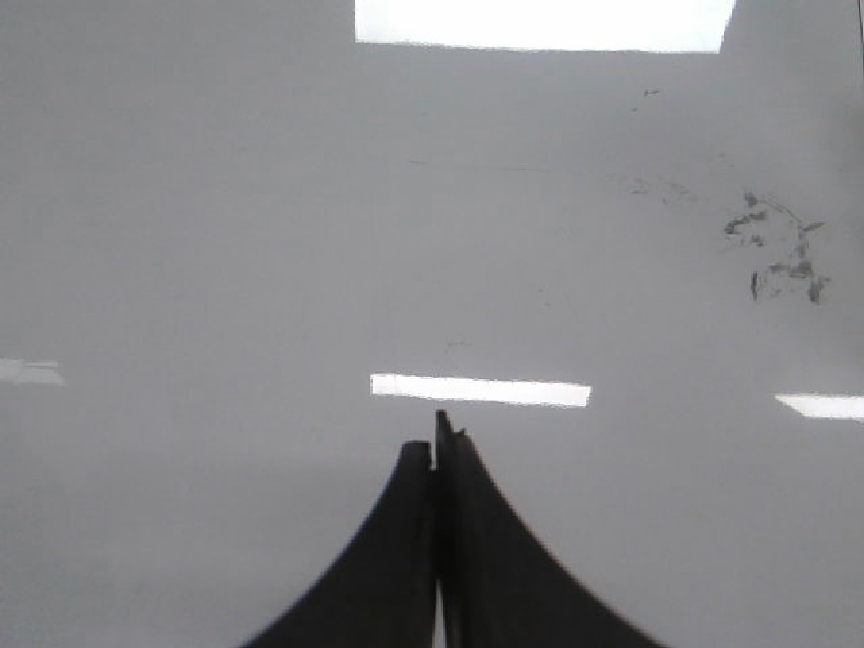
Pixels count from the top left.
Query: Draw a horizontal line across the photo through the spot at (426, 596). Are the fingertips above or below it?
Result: above
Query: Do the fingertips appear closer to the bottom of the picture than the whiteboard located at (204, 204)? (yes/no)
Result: yes
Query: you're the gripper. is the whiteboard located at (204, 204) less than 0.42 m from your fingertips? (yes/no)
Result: yes
